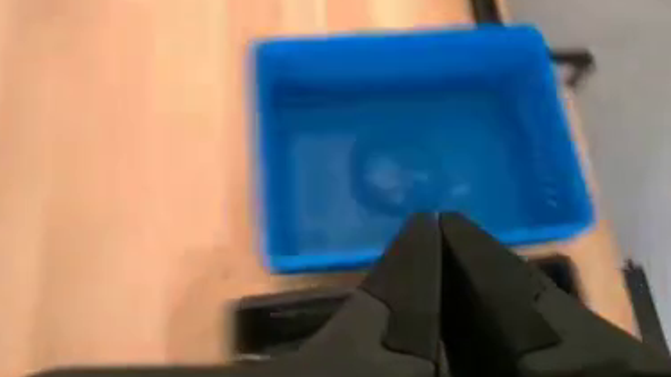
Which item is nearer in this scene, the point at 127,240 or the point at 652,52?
the point at 127,240

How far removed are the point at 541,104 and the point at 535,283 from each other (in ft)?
0.77

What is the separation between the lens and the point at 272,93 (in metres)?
0.31

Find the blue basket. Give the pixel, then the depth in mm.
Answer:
(421, 149), 322 mm

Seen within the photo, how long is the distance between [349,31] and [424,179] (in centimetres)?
27.7

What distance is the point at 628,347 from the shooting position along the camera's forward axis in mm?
61

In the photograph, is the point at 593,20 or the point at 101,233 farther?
the point at 593,20

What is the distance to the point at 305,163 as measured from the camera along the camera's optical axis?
12.32 inches

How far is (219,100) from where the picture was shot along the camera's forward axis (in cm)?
51.6

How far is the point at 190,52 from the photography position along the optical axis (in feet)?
1.74

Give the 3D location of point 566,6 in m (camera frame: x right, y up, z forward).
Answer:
(0.641, 0.506, 1.528)

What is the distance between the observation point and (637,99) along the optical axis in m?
1.44

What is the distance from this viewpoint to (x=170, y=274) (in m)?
0.46

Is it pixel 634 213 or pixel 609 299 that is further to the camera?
pixel 634 213

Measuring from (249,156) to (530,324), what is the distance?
0.45 metres

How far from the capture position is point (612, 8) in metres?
1.53

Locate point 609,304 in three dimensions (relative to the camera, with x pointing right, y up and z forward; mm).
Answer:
(157, -67, 325)

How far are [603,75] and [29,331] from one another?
1.43m
